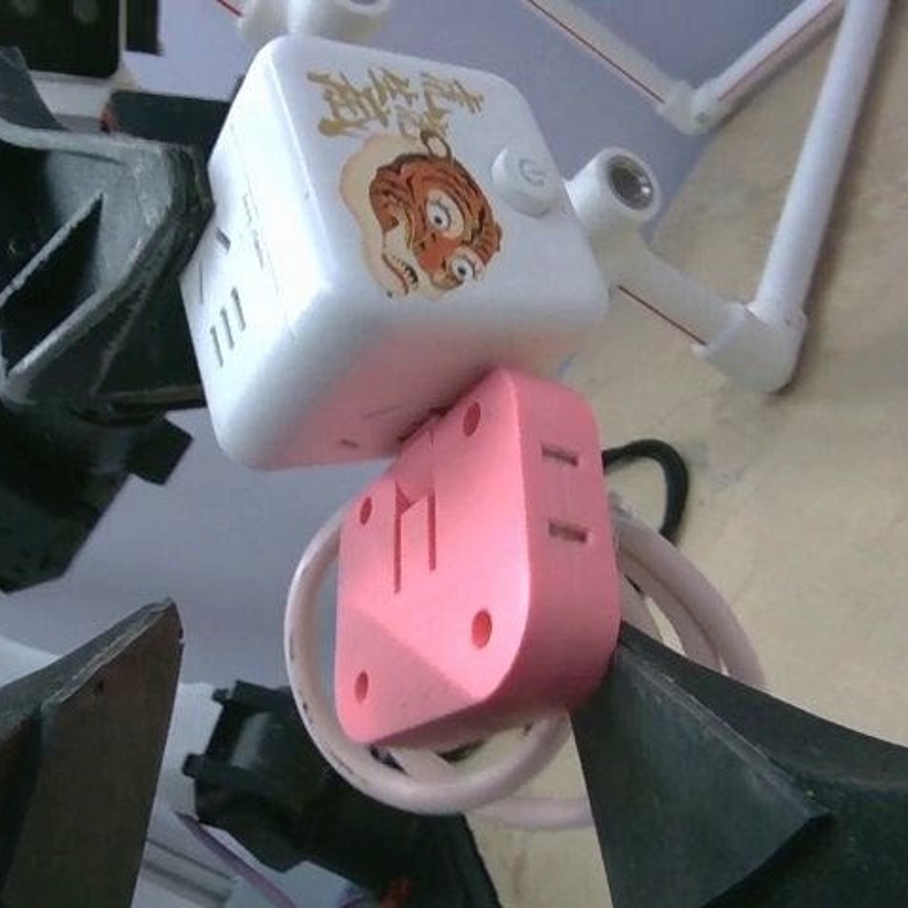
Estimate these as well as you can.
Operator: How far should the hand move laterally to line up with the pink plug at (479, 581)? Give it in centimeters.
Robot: right 1.6
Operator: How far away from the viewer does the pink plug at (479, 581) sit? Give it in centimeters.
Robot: 12.0
